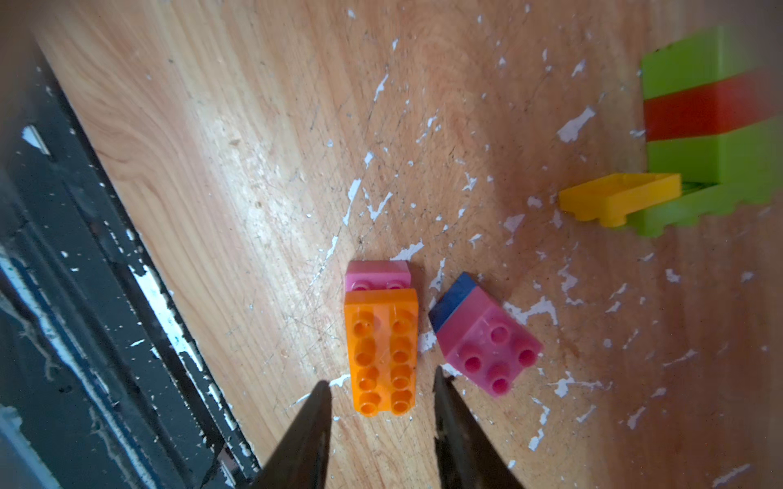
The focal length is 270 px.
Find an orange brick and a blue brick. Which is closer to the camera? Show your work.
Orange brick: pixel (381, 313), depth ≈ 11.3 cm
Blue brick: pixel (463, 286), depth ≈ 14.1 cm
Comparison: 11.3 < 14.1
Answer: orange brick
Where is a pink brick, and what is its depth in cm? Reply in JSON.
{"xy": [490, 349], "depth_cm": 11.8}
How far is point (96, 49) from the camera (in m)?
0.12
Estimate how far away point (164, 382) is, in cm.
16.0
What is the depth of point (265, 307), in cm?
15.1
